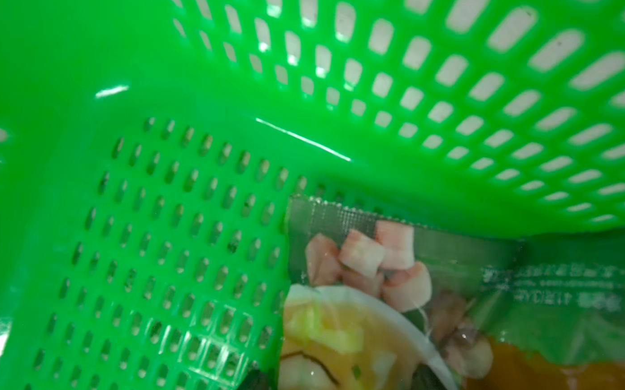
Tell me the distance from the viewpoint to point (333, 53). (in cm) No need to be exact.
7cm.

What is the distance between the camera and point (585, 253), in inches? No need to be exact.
3in.

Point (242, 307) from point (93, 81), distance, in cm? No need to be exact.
8cm.

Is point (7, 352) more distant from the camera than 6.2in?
No.

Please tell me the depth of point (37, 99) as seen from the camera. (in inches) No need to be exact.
4in.

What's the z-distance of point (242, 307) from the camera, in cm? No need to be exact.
10cm.

